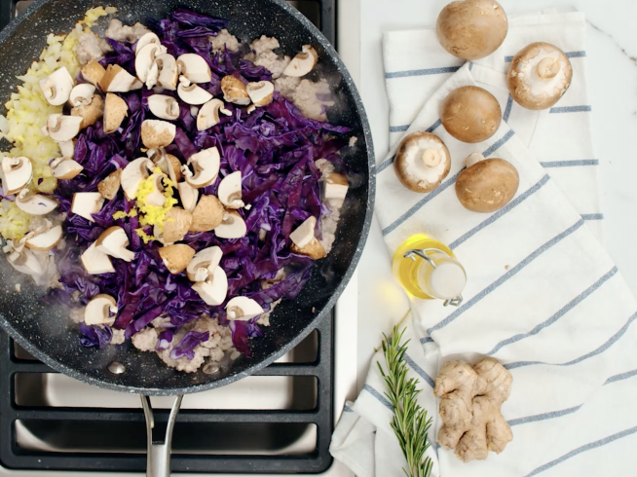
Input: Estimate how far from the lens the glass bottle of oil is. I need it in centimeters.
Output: 57.8 centimeters from the camera.
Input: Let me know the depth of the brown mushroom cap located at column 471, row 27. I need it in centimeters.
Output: Maybe 58.4 centimeters.
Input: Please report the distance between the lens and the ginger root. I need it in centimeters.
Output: 60.4 centimeters from the camera.
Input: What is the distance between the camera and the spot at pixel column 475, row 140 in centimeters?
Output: Looks like 60.0 centimeters.
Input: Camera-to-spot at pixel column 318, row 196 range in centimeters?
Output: I'd say 57.6 centimeters.
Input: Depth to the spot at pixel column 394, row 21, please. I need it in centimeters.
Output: Looks like 62.6 centimeters.
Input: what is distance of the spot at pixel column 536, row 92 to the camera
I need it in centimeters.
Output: I'd estimate 59.8 centimeters.
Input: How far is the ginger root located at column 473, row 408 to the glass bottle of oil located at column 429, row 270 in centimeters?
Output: That's roughly 11.7 centimeters.
